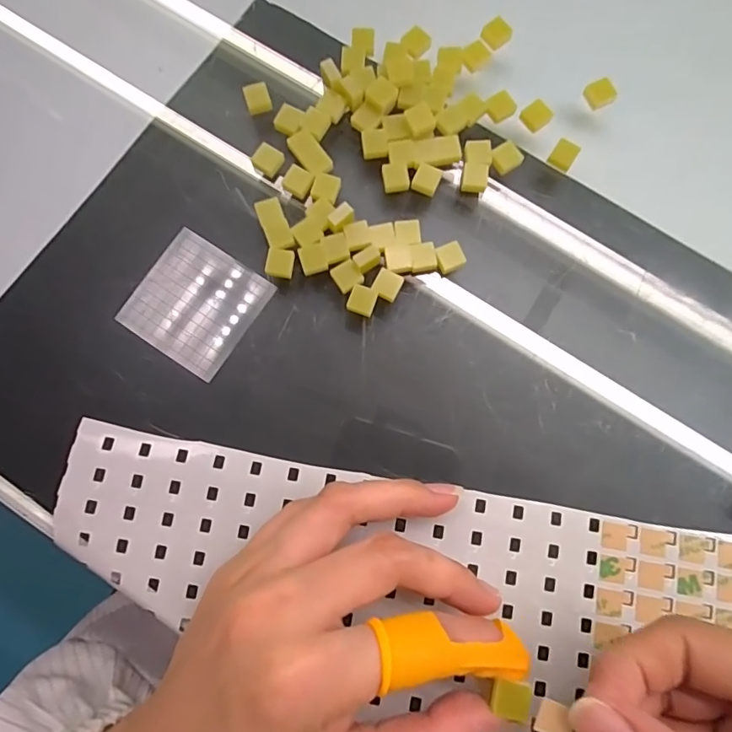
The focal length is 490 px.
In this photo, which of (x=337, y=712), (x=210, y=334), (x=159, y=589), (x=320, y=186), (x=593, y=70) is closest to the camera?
(x=337, y=712)

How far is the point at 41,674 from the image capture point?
220mm

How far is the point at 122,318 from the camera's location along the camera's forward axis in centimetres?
243.3

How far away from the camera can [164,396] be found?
2.194 m

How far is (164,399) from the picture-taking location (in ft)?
7.175

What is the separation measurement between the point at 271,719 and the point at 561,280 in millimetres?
943

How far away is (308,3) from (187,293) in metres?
2.039

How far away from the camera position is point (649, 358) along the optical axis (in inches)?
34.97

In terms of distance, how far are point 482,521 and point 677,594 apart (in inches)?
3.00

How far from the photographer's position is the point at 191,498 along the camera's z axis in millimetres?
187

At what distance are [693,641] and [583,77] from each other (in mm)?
1170

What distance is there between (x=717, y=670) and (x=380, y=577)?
97mm

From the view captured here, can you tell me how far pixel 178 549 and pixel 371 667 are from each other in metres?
0.090

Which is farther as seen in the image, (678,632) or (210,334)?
(210,334)

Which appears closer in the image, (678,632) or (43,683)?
(678,632)

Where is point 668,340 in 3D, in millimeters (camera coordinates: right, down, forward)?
(530, -45, 864)

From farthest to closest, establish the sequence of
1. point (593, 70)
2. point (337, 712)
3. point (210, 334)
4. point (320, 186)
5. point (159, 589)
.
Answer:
point (210, 334)
point (593, 70)
point (320, 186)
point (159, 589)
point (337, 712)

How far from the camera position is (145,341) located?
2484mm

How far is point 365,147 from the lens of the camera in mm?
210

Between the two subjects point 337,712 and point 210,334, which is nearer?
point 337,712

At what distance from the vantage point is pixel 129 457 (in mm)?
190

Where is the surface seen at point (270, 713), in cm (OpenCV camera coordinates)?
(-2.4, 8.8, 12.4)

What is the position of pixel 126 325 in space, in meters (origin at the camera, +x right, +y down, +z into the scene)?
(-1.178, -0.197, 2.427)
